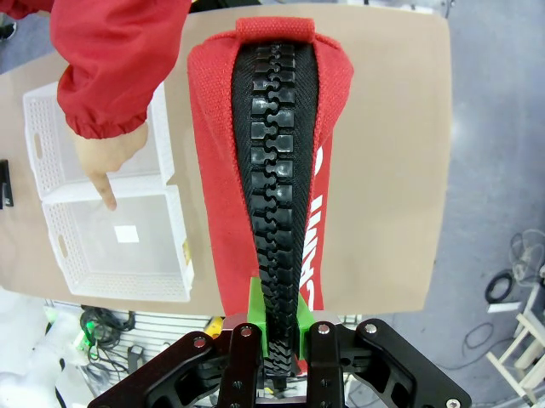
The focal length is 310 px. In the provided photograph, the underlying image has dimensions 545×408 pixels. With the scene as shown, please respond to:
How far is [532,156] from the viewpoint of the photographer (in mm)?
1326

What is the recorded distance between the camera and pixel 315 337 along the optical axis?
3.89 inches

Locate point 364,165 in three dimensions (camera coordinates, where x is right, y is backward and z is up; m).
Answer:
(0.157, -0.511, 0.074)

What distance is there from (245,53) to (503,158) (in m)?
1.802

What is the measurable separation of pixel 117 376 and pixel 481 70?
212.6 cm

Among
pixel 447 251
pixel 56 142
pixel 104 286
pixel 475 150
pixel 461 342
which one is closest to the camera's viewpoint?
pixel 56 142

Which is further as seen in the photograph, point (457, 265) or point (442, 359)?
point (442, 359)

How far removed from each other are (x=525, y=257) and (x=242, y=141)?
2211mm

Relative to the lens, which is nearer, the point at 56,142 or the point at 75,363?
the point at 56,142

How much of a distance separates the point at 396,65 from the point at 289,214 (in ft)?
1.557

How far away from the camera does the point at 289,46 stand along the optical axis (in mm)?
89

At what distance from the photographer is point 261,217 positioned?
9.3 cm

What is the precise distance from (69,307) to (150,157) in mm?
689

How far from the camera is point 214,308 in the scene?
62.6cm

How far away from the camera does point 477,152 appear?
135.0 cm

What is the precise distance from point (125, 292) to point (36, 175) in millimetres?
293

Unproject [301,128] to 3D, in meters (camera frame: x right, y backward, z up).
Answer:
(0.008, -0.085, 0.023)

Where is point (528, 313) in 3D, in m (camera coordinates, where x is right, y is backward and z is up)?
(1.919, -1.647, -0.789)

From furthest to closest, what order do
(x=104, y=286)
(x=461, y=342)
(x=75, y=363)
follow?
(x=461, y=342), (x=75, y=363), (x=104, y=286)

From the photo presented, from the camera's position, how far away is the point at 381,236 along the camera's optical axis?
1.822 ft

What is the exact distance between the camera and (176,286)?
1.863 ft

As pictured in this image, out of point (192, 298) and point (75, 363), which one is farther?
point (75, 363)

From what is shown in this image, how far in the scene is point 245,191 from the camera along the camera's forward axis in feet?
0.302
